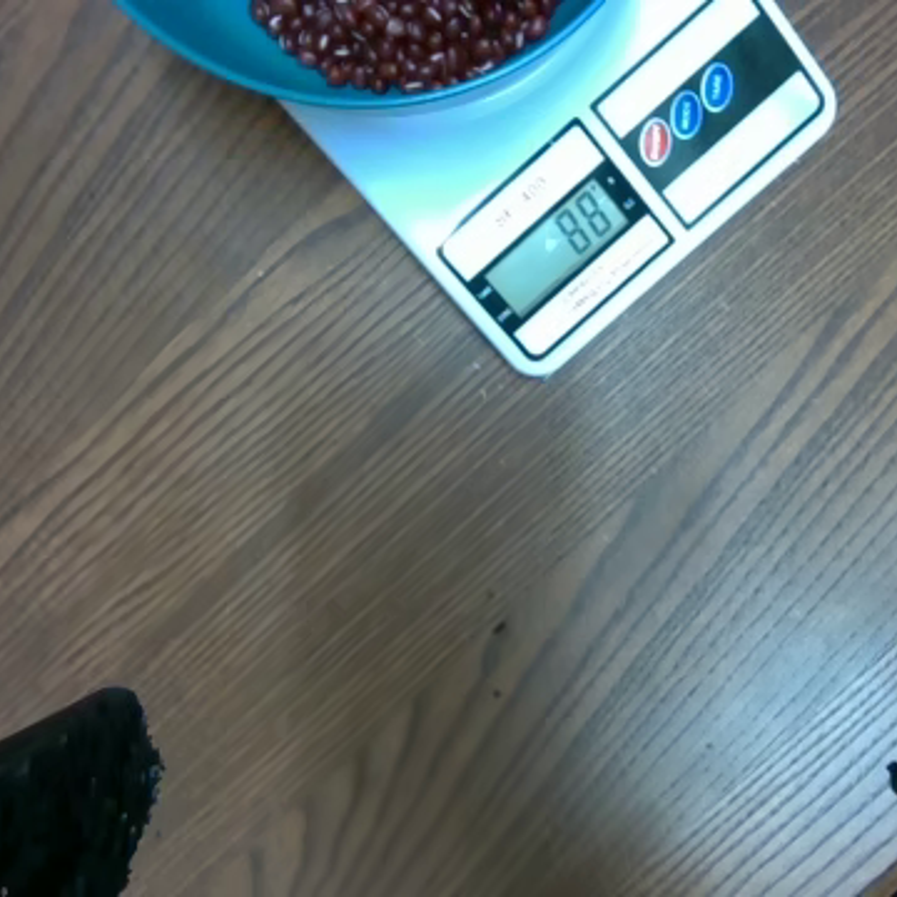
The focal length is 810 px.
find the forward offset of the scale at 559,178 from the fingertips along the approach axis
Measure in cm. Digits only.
23
